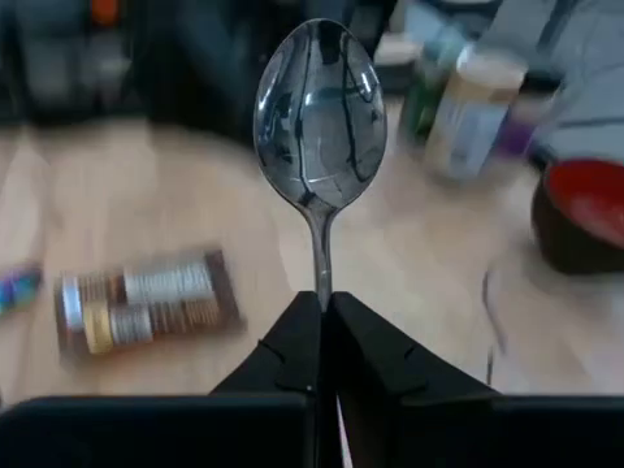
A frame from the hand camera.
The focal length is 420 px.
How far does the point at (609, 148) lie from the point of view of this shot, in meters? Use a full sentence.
The estimated depth of the point at (609, 148) from the camera is 2.153 m.

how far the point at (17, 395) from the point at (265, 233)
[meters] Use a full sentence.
The point at (17, 395) and the point at (265, 233) sit about 0.212 m from each other.

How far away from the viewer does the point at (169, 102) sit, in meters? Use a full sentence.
The point at (169, 102) has a depth from the camera of 0.164 m.

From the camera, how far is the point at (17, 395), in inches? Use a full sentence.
The distance between the lens and the point at (17, 395) is 9.7 in.

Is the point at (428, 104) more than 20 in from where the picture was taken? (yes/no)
No

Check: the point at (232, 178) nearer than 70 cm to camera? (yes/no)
Yes

